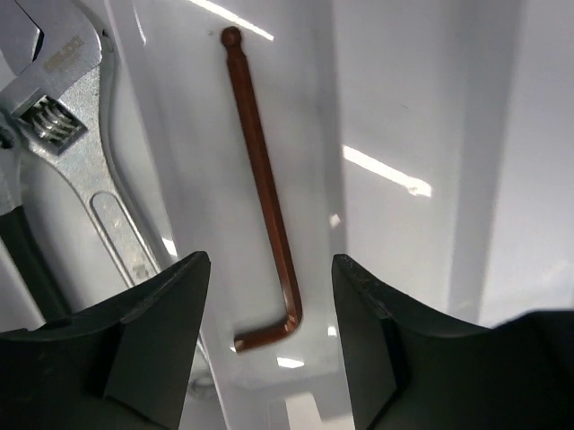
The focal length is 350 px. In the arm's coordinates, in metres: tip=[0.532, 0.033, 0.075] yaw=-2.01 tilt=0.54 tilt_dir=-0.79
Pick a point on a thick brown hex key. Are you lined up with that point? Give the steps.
Thick brown hex key: pixel (264, 336)
Spot straight below the gripper: (257, 224)
Offset right in the picture ≈ 0.002 m
Offset up in the picture ≈ -0.075 m
Picture right, in the arm's axes = (cos(yaw), sin(yaw)) = (cos(-2.01), sin(-2.01)) = (-0.425, -0.905)
Picture up, in the arm's axes = (-sin(yaw), cos(yaw)) = (0.905, -0.425)
Move = offset right × picture right + offset up × picture up = 0.002 × (-0.425, -0.905) + (-0.075) × (0.905, -0.425) = (-0.069, 0.030) m
Goal = tip + move = (0.532, 0.033) + (-0.069, 0.030) = (0.463, 0.063) m
Distance to move = √((-0.069)² + 0.030²) = 0.075 m
Lined up (within 0.02 m)? 0.075 ≥ 0.02, so no
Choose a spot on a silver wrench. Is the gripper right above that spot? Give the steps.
Silver wrench: pixel (58, 93)
Spot straight below the gripper: (257, 224)
Offset right in the picture ≈ -0.082 m
Offset up in the picture ≈ 0.067 m
Picture right, in the arm's axes = (cos(yaw), sin(yaw)) = (cos(-2.01), sin(-2.01)) = (-0.425, -0.905)
Picture up, in the arm's axes = (-sin(yaw), cos(yaw)) = (0.905, -0.425)
Move = offset right × picture right + offset up × picture up = -0.082 × (-0.425, -0.905) + 0.067 × (0.905, -0.425) = (0.095, 0.046) m
Goal = tip + move = (0.532, 0.033) + (0.095, 0.046) = (0.627, 0.079) m
Distance to move = √(0.095² + 0.046²) = 0.106 m
Lined up (within 0.02 m)? 0.106 ≥ 0.02, so no
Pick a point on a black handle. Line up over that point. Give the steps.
Black handle: pixel (16, 236)
Spot straight below the gripper: (257, 224)
Offset right in the picture ≈ -0.118 m
Offset up in the picture ≈ 0.001 m
Picture right, in the arm's axes = (cos(yaw), sin(yaw)) = (cos(-2.01), sin(-2.01)) = (-0.425, -0.905)
Picture up, in the arm's axes = (-sin(yaw), cos(yaw)) = (0.905, -0.425)
Move = offset right × picture right + offset up × picture up = -0.118 × (-0.425, -0.905) + 0.001 × (0.905, -0.425) = (0.051, 0.106) m
Goal = tip + move = (0.532, 0.033) + (0.051, 0.106) = (0.583, 0.139) m
Distance to move = √(0.051² + 0.106²) = 0.118 m
Lined up before the move (within 0.02 m)? 0.118 ≥ 0.02, so no
